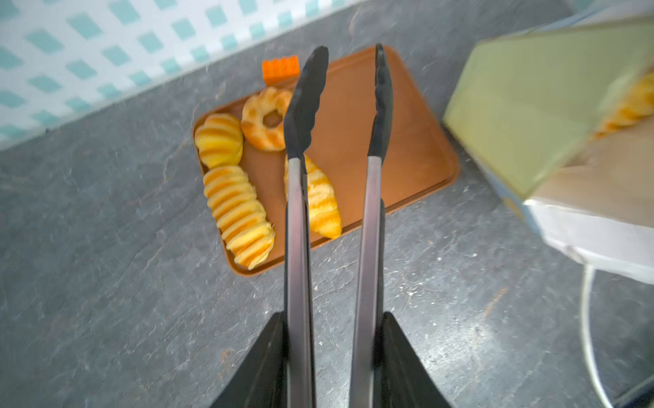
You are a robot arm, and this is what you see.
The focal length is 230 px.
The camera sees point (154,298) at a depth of 33.5 cm.
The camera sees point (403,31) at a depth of 43.7 cm.
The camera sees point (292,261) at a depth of 8.9 cm.
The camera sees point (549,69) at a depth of 20.8 cm.
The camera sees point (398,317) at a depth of 32.2 cm.
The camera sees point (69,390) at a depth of 31.0 cm.
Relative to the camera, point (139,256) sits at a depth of 35.0 cm.
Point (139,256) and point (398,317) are 39.5 cm apart.
